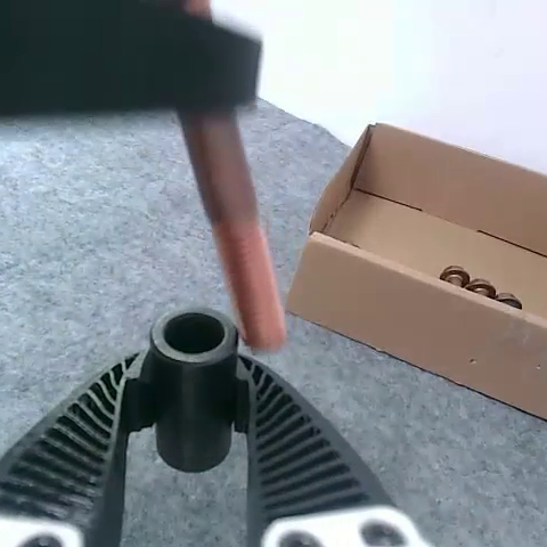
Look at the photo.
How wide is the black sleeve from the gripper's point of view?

roughly 0.9 inches

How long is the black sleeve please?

roughly 1.7 inches

